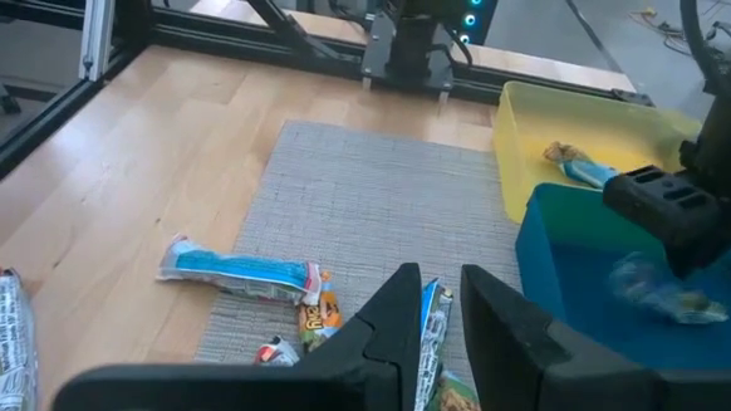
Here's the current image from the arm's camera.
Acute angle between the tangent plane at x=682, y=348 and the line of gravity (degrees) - 89 degrees
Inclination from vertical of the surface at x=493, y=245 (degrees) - 90 degrees
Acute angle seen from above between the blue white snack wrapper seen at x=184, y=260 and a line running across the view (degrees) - 13 degrees
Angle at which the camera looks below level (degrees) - 45 degrees
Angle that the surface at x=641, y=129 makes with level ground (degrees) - 80 degrees
